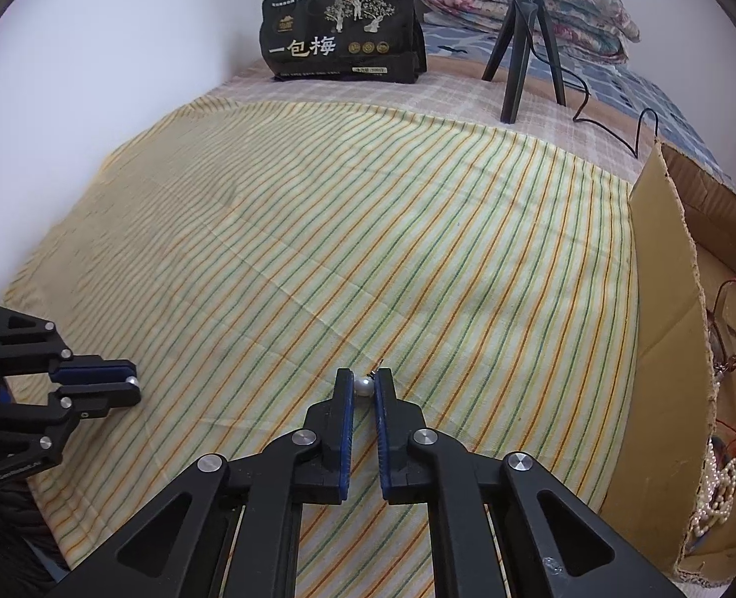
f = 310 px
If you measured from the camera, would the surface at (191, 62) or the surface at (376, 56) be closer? surface at (376, 56)
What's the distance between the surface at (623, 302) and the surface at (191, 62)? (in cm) 63.2
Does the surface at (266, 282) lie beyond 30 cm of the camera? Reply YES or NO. NO
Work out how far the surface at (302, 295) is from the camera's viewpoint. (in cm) 15.4
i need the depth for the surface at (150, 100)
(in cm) 31.8
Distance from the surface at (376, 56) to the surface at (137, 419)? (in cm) 42.8
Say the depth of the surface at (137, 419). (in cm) 12.6
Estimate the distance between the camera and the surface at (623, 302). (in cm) 13.0
